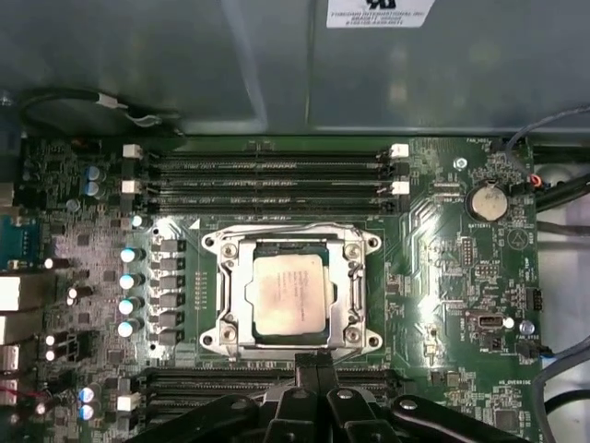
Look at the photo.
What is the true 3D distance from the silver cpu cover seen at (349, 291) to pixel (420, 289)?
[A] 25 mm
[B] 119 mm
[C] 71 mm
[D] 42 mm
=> D
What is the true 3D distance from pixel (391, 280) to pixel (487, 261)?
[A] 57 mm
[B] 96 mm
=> A
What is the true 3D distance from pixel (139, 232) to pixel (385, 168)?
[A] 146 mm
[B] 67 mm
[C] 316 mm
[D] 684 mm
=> A
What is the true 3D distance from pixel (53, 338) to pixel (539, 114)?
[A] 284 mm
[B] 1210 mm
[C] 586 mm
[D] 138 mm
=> A
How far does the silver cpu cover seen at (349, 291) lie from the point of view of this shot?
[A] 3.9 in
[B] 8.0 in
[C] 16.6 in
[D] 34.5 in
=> B
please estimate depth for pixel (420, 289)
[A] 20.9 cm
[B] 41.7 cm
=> A
